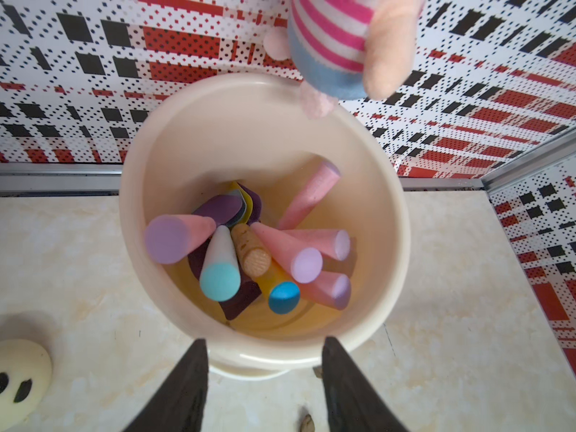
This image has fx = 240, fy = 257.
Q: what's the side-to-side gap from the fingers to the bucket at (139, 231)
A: 7.2 centimetres to the left, roughly.
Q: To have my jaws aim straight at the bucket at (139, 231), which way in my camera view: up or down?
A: It has to go up to point at the bucket at (139, 231).
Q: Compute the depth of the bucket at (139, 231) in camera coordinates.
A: Estimated at 14.2 centimetres.
